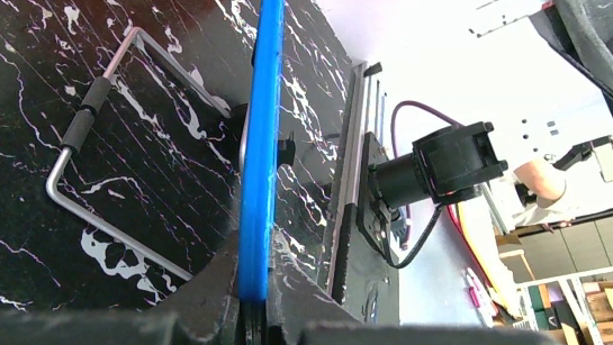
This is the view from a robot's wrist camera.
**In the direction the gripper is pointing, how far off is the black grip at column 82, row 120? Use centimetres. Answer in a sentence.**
The remaining forward travel before the fingers are even with the black grip at column 82, row 120 is 10.5 cm.

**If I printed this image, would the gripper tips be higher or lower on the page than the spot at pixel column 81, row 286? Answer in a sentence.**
The gripper tips are higher in the image.

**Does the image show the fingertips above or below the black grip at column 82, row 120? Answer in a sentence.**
The fingertips appear below the black grip at column 82, row 120 in the image.

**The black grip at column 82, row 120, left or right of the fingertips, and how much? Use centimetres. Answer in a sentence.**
Laterally, the black grip at column 82, row 120 lies away from the gripper tips by 9.8 cm to the left.

